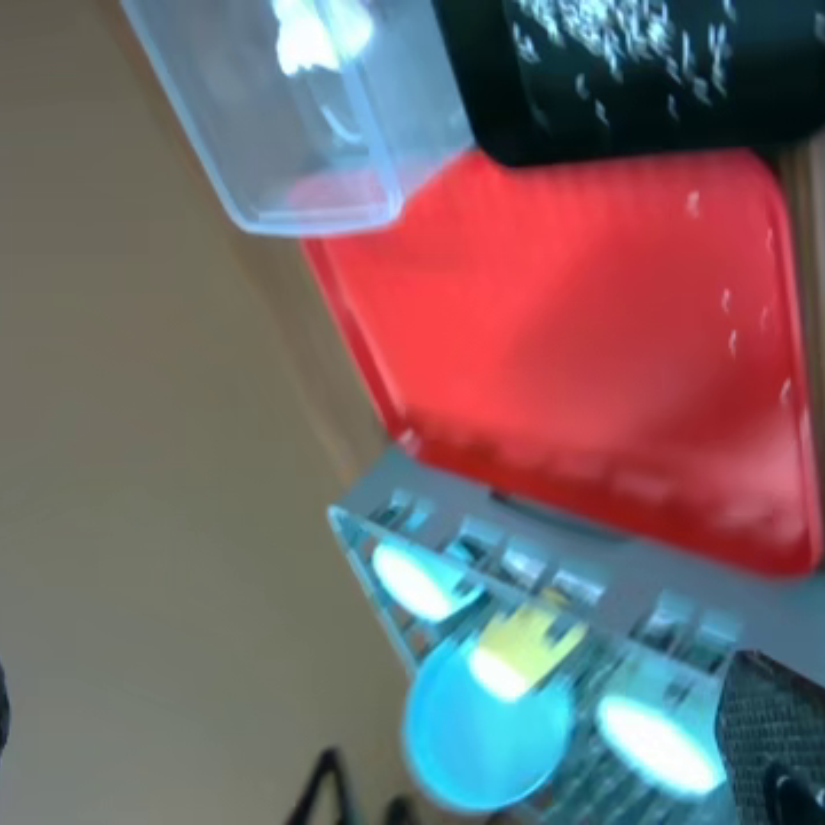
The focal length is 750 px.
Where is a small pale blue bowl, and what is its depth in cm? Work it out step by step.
Location: (484, 743)
Opposite edges: (408, 700), (557, 766)
Apparent span = sqrt((557 - 408)^2 + (766 - 700)^2) = 163 px
Physical span ≈ 16.7 cm
Distance = focal length * physical span / apparent span = 750 * 16.7 / 163 = 76.8 cm
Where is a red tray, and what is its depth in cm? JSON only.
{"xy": [564, 310], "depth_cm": 49.0}
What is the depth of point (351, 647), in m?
1.019
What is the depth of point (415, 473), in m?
0.733
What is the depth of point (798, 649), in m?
0.440
